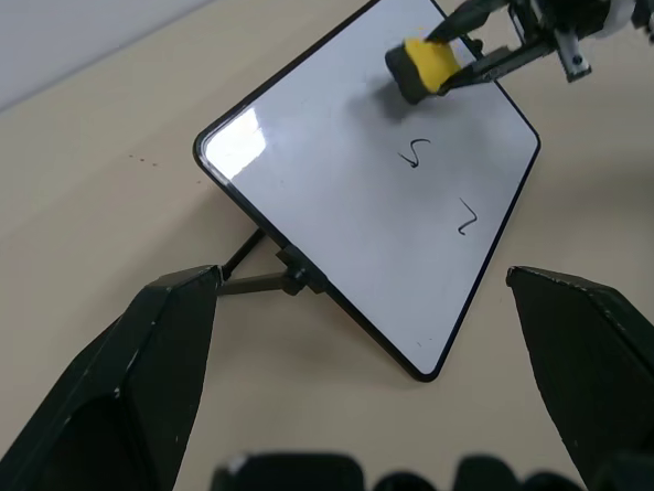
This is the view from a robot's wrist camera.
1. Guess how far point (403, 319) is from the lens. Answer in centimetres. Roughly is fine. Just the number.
26
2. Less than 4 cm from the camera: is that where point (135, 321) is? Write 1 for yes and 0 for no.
0
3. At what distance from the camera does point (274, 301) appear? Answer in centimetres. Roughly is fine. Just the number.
31
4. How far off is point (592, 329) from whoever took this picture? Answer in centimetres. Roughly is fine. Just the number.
7
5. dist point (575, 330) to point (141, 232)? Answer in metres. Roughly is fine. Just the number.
0.34
